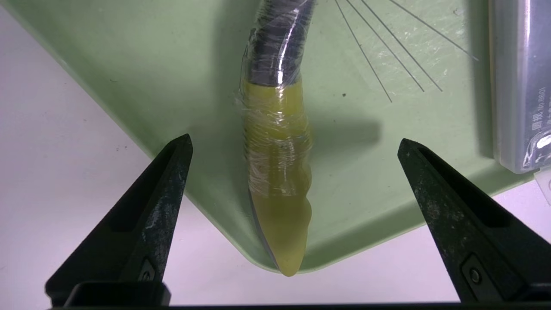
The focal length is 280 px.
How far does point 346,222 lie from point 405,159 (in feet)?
0.203

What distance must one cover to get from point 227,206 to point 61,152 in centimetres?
8.8

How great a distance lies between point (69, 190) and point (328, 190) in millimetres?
142

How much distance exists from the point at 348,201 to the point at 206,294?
124 millimetres

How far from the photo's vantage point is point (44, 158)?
0.140 m

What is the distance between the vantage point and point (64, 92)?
0.124 metres

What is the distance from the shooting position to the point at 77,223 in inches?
6.35

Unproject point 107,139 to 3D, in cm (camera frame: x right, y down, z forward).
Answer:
(-8.3, -0.9, 13.6)

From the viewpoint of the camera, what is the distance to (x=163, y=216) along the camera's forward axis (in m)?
0.089

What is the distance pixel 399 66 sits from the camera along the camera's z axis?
0.400 ft

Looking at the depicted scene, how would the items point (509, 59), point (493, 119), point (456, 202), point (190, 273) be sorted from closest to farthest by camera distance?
1. point (456, 202)
2. point (509, 59)
3. point (493, 119)
4. point (190, 273)

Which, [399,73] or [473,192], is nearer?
[473,192]

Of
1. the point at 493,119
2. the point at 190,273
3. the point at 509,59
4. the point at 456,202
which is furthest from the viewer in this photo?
the point at 190,273

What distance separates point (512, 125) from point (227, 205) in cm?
14.3

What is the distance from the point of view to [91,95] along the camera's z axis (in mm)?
119

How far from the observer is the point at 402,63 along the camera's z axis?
12.1 cm

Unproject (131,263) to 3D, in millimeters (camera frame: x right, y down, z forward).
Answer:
(-35, 26, 67)

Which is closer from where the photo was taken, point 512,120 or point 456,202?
point 456,202

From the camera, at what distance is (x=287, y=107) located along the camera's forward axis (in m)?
0.097

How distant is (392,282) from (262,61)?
7.38 inches

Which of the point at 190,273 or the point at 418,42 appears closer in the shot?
the point at 418,42

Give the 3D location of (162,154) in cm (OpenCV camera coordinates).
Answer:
(-4.2, -0.1, 10.3)

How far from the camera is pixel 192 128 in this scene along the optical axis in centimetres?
13.2
